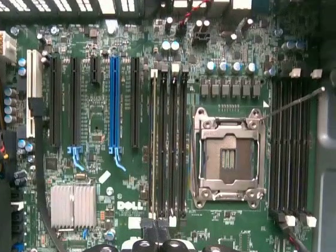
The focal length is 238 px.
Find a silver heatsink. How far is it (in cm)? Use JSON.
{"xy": [73, 206], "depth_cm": 23.9}
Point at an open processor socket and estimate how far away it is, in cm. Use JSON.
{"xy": [228, 156], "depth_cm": 24.1}
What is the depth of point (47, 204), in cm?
24.8
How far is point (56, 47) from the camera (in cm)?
24.4
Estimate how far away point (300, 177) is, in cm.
24.0
